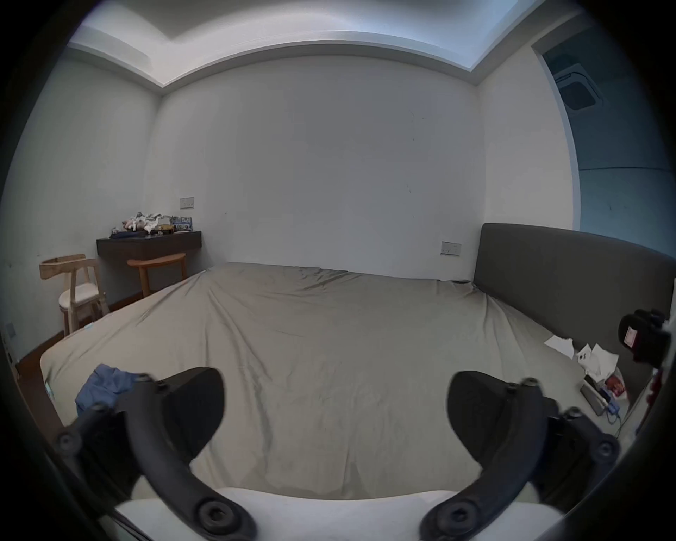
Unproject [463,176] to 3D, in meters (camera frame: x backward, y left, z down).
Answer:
(-1.247, -0.970, -0.733)

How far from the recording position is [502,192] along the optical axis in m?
1.063

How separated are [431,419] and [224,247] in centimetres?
165.0

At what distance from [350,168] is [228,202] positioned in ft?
3.136

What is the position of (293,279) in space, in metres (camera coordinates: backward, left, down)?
(-1.158, 0.264, 0.045)

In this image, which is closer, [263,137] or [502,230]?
[502,230]

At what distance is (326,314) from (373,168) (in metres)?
1.062

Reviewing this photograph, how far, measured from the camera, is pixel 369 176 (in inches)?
50.61

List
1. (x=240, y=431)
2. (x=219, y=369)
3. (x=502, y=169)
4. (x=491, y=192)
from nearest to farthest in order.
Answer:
(x=240, y=431)
(x=219, y=369)
(x=502, y=169)
(x=491, y=192)

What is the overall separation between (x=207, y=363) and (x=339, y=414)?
343mm

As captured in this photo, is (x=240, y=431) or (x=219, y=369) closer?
(x=240, y=431)

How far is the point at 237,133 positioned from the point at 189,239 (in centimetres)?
92.2

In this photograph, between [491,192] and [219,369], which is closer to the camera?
[219,369]

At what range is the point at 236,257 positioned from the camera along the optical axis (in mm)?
1449

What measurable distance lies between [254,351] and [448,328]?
696mm

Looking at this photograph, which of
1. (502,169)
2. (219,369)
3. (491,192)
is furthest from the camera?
(491,192)

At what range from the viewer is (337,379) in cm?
43.0

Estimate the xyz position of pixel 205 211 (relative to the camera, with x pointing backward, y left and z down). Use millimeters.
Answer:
(-1368, 1091, -496)

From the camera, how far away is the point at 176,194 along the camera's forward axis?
1330 mm

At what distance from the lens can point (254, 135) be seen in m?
1.220

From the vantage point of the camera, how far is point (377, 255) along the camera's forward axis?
4.637ft

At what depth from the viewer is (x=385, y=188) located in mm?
1303

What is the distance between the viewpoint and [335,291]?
1.028 metres
